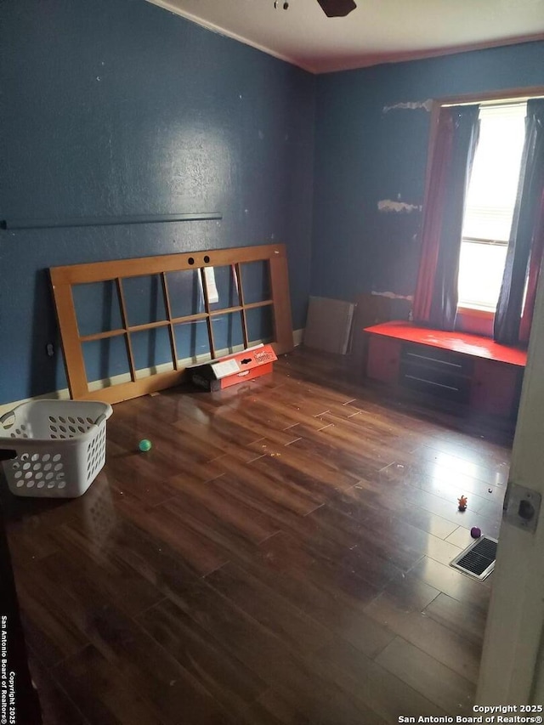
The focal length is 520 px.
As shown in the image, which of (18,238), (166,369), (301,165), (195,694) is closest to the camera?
(195,694)

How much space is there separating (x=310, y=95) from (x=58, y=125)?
7.56 ft

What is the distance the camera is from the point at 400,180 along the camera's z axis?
4.07m

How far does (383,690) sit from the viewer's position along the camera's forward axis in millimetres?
1489

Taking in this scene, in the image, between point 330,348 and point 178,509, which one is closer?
point 178,509

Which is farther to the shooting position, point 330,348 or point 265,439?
point 330,348

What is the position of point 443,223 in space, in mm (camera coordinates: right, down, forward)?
(1253, -1020, 3824)

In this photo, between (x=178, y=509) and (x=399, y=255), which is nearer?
(x=178, y=509)

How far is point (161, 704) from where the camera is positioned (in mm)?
1437

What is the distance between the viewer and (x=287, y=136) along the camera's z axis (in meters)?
4.29

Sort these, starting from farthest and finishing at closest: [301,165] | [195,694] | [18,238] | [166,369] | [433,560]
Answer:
[301,165] → [166,369] → [18,238] → [433,560] → [195,694]

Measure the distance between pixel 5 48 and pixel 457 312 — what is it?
3.26 m

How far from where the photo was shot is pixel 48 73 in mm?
2844

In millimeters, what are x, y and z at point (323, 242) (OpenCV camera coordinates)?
(463, -1080, 4711)

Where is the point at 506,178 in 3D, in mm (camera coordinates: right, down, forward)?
(1590, -1247, 3551)

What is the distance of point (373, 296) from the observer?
438 centimetres

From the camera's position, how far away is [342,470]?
2.67 metres

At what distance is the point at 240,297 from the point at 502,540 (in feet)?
11.7

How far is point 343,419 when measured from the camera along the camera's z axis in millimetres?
3273

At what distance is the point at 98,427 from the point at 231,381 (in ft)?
4.81

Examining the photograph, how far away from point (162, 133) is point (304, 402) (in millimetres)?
2000

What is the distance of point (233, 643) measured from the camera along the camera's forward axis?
5.36 ft

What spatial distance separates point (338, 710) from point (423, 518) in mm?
1028
